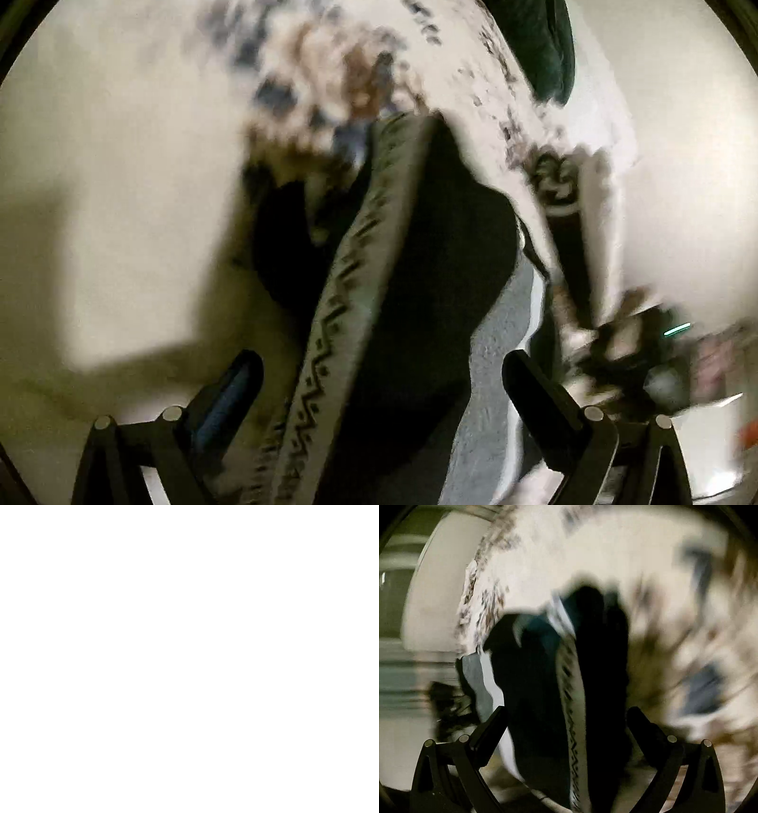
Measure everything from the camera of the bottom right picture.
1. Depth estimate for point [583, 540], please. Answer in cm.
Point [583, 540] sits about 13.8 cm away.
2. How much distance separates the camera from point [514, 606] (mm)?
Maybe 225 mm.
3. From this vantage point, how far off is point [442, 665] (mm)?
903 mm from the camera.
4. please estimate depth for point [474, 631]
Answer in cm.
The camera is 37.7 cm from point [474, 631].
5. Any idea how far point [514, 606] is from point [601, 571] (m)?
Straight line: 0.160 m.
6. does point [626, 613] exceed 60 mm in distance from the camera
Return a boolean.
True
